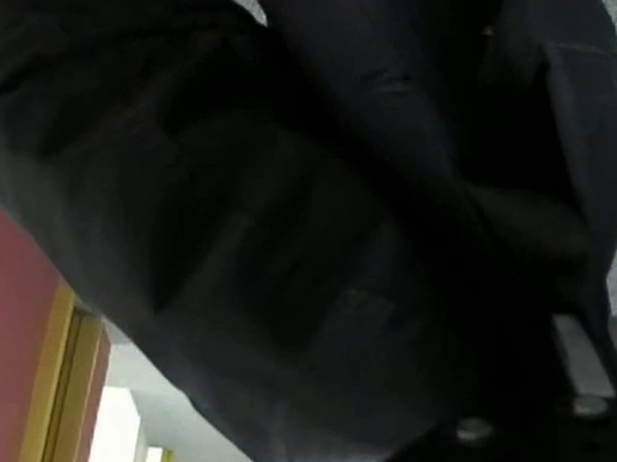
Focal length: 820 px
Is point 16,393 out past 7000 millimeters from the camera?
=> No
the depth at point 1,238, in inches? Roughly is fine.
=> 111
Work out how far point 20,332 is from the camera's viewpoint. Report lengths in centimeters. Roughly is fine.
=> 326
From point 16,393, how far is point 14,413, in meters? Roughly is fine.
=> 0.08
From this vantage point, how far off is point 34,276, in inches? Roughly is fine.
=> 130
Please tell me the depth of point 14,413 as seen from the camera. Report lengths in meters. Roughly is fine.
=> 3.30
